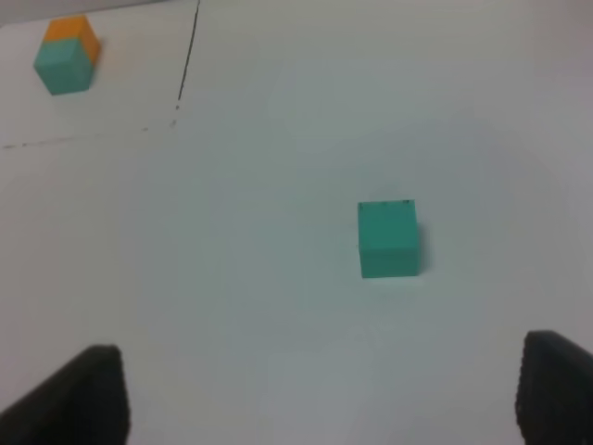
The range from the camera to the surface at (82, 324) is 413 millimeters.
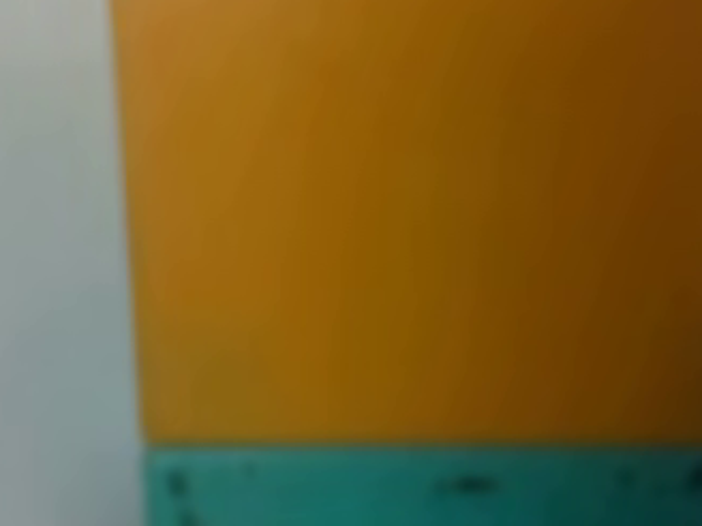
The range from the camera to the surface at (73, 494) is 108 millimeters.
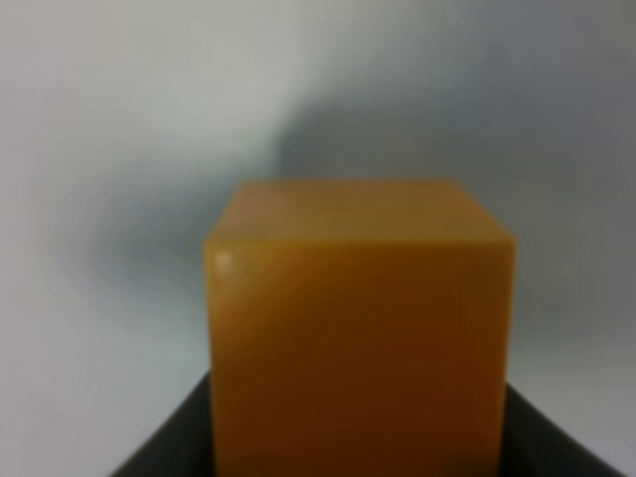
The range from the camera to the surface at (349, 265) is 85 millimeters.
